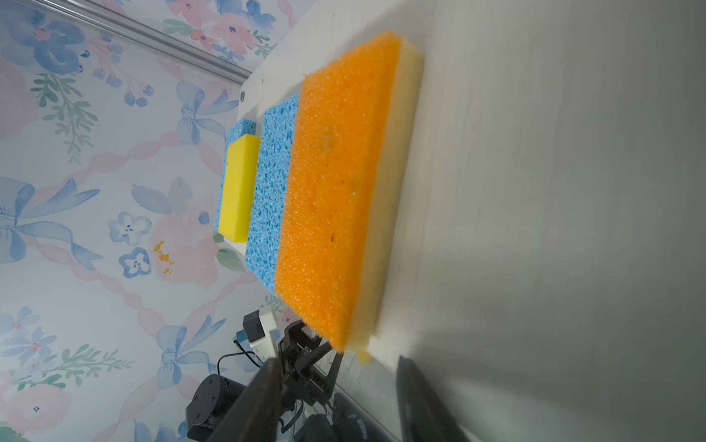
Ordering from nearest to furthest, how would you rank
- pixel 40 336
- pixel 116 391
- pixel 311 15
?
pixel 311 15 → pixel 40 336 → pixel 116 391

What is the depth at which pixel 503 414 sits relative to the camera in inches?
2.89

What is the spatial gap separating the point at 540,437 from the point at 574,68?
8.4cm

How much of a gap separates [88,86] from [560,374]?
0.805 meters

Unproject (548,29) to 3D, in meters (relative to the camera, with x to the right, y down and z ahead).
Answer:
(0.051, -0.047, 0.072)

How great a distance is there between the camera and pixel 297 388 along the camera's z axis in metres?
0.366

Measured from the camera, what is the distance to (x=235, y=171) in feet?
0.756

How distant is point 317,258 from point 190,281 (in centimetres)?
65.1

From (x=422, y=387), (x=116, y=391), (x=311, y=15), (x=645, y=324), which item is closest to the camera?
(x=645, y=324)

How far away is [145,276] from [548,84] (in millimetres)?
738

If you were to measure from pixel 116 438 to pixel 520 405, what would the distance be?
0.854 meters

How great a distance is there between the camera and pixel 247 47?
604 mm

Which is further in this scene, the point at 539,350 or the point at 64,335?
the point at 64,335

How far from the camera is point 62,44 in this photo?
1.608 ft

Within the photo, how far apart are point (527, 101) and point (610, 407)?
6.9 cm

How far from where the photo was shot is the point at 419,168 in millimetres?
103

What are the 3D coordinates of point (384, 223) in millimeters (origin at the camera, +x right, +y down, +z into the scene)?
(12, 1, 107)

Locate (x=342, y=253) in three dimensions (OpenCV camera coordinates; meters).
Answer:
(-0.005, 0.012, 0.105)

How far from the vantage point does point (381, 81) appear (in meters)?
0.096

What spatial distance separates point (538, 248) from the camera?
0.069 m

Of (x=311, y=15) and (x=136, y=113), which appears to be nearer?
(x=311, y=15)

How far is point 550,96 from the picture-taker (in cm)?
7.0

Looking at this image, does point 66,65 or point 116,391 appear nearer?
point 66,65
